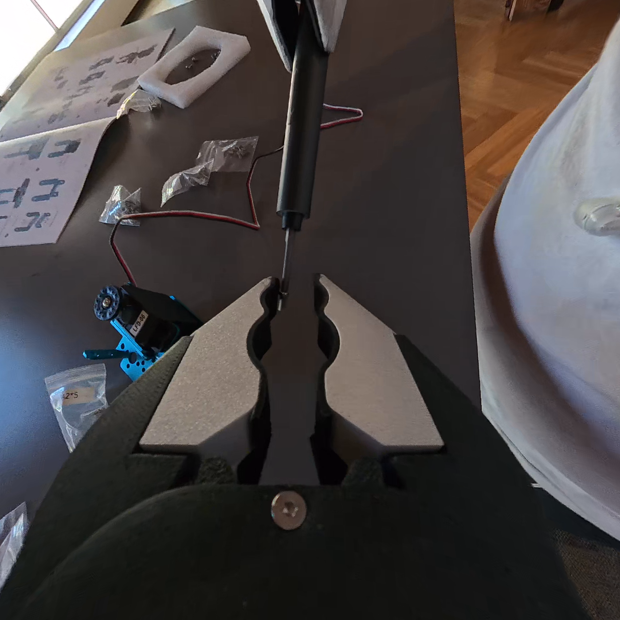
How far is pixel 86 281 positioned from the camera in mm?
261

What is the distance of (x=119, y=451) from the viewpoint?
0.202 ft

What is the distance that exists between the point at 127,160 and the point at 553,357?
42.6 centimetres

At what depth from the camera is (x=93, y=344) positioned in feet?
0.750

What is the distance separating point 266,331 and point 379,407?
0.161ft

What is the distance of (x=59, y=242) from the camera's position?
0.298m

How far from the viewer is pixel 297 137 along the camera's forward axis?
0.133 meters

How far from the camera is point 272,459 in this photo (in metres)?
0.163

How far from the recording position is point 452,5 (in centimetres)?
28.8

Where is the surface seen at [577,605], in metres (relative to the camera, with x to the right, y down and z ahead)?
(0.039, 0.043, 0.046)

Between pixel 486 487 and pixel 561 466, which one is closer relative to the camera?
pixel 486 487

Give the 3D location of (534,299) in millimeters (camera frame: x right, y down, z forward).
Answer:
(115, -5, 158)

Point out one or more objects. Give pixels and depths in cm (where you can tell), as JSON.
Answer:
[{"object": "dark table", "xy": [383, 182], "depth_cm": 22.2}, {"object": "white shirt", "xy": [572, 296], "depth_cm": 13.9}, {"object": "red-white servo wire", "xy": [190, 215]}, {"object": "screwdriver", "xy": [302, 145], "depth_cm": 13.3}, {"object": "small metal screw", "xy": [281, 298], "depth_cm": 13.9}, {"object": "open manual", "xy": [24, 167], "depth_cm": 36.9}]

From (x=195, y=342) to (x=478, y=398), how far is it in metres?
0.138

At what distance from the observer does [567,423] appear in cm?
16.7

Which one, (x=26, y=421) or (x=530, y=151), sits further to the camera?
(x=26, y=421)

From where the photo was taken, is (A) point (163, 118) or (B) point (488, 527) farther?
(A) point (163, 118)

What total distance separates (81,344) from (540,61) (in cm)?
239.0
